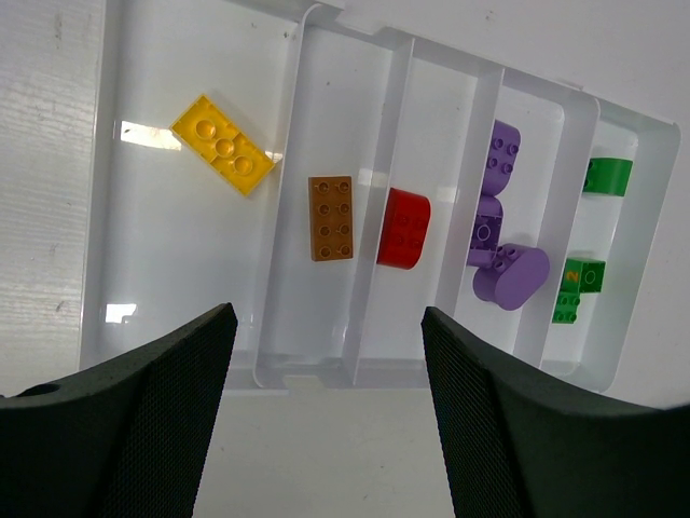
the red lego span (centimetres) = 6.0
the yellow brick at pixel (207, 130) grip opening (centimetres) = 3.0
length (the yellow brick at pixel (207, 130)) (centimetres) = 6.2
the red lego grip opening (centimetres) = 3.6
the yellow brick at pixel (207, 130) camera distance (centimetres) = 27.3
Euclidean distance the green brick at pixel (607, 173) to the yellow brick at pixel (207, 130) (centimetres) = 33.4
